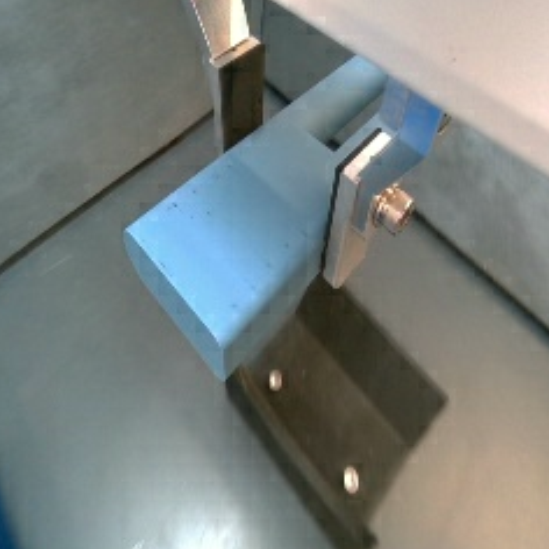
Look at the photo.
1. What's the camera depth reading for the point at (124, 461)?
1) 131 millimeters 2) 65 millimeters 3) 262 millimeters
3
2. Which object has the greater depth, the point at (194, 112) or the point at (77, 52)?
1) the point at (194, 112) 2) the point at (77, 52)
1
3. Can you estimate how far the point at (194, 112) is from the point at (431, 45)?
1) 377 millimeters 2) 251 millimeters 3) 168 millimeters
1
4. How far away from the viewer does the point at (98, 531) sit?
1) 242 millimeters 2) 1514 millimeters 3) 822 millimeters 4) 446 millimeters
1
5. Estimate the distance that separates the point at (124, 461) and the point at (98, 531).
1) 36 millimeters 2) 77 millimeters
1
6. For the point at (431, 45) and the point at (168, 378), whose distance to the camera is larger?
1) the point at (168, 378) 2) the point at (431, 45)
1
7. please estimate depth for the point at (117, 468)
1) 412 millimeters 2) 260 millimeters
2
